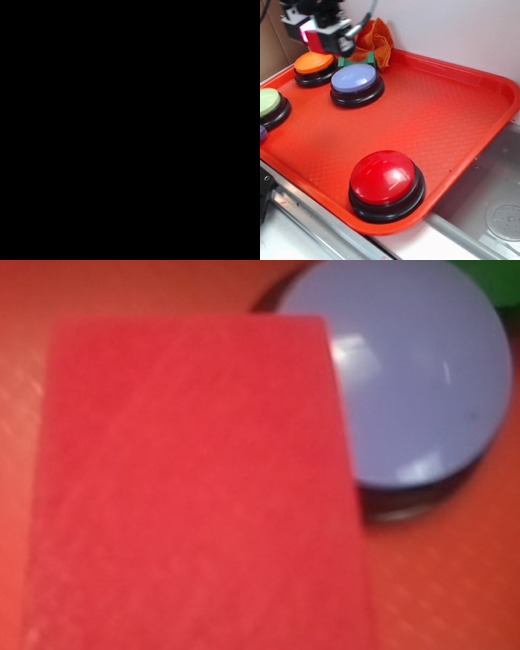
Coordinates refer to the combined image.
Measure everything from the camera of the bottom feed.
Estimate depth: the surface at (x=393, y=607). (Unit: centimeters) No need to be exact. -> About 20 cm.
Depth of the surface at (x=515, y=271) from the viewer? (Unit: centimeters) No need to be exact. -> About 21 cm.
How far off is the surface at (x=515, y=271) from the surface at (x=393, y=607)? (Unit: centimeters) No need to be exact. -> About 11 cm.
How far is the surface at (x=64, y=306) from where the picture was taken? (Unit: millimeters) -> About 200 mm.
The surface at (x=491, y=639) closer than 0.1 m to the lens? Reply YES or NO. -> NO.
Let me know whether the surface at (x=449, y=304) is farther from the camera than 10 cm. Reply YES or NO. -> YES.
